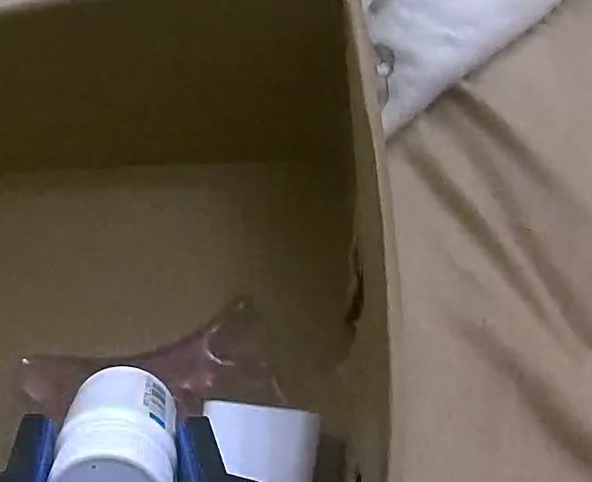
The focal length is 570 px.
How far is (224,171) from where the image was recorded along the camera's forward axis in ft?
0.84

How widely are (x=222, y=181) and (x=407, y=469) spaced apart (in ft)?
0.48

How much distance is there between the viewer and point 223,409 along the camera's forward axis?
18.4 cm

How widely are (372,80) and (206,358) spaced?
121 millimetres

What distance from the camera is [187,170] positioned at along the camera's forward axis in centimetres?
25.7

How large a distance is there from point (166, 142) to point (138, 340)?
88 millimetres

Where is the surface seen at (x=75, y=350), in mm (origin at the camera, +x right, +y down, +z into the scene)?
(-91, 46, 219)

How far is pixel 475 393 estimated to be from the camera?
205 millimetres

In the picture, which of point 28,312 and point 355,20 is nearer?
point 355,20

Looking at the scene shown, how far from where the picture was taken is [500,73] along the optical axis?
26.7cm

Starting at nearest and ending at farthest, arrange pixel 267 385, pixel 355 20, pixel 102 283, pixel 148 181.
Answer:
pixel 355 20 < pixel 267 385 < pixel 102 283 < pixel 148 181

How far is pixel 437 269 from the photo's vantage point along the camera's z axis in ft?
0.76

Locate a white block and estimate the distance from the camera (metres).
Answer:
(262,448), 0.178 metres

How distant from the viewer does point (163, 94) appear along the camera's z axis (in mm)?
216

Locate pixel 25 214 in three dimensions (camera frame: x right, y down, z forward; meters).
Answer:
(-0.129, -0.014, 0.250)

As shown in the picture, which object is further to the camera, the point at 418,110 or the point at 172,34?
the point at 418,110

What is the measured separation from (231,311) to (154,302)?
0.107 ft

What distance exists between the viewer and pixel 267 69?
8.08 inches

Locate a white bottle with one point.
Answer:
(112, 469)
